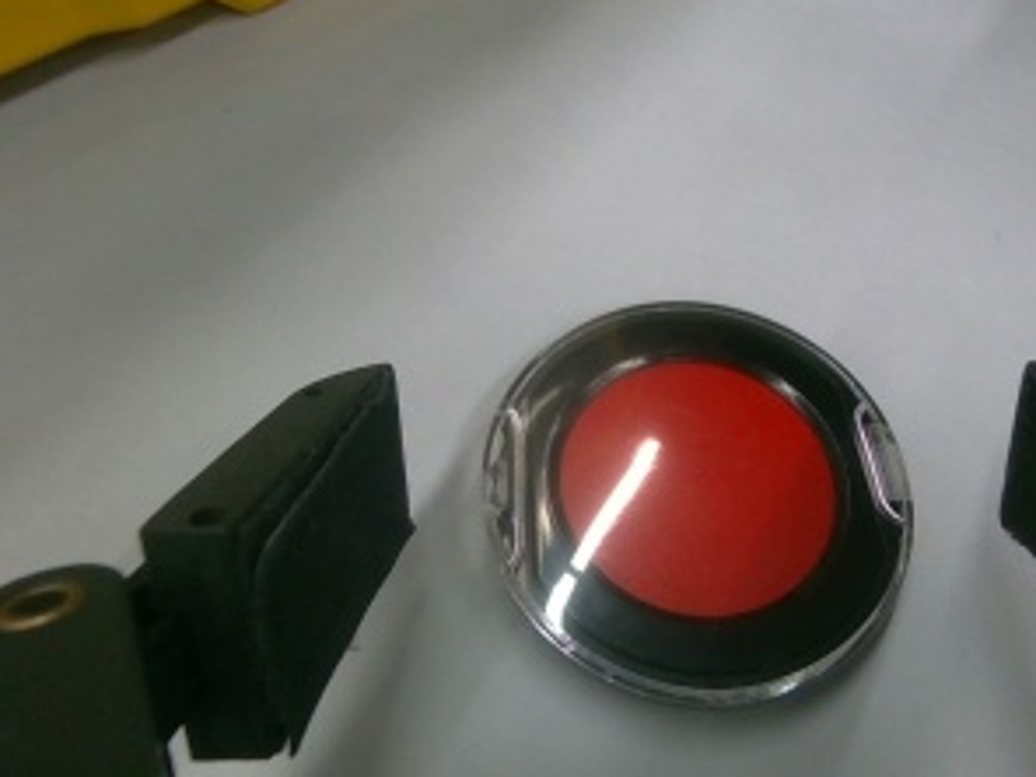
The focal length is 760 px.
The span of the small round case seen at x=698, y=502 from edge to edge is 6 cm.
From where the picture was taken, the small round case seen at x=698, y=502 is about 11 cm away.
